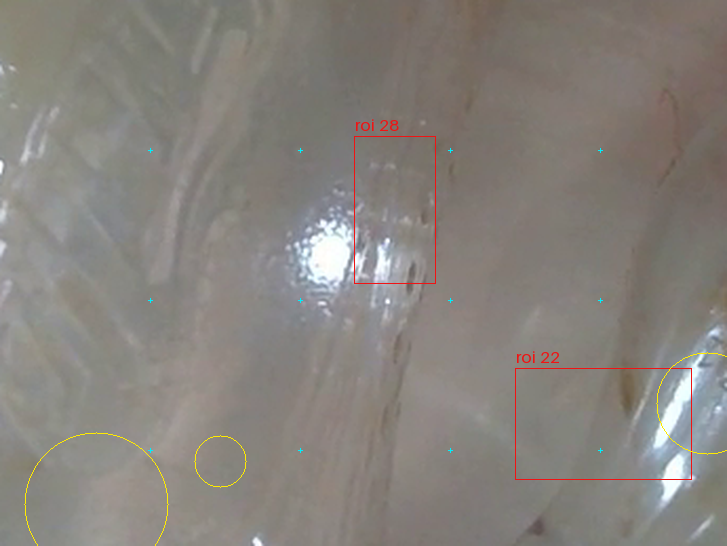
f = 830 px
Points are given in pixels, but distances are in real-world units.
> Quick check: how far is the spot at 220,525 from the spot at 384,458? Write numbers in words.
Twenty-four millimetres
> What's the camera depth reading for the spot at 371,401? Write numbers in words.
One hundred thirteen millimetres
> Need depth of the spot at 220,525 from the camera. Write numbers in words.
One hundred ten millimetres
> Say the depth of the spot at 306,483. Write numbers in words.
One hundred eleven millimetres
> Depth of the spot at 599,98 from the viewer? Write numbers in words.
One hundred twenty-three millimetres
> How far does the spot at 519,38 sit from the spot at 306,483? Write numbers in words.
Seventy millimetres
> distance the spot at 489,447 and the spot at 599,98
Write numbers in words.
Fifty-three millimetres
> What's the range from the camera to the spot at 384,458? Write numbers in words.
One hundred thirteen millimetres
